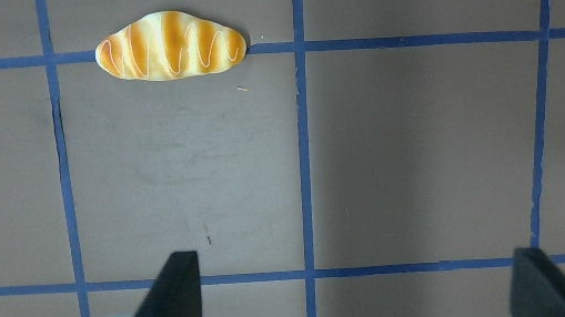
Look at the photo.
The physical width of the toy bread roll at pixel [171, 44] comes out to 6 centimeters.
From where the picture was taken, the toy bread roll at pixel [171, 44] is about 46 centimeters away.
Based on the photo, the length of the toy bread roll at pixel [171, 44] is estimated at 13 centimeters.
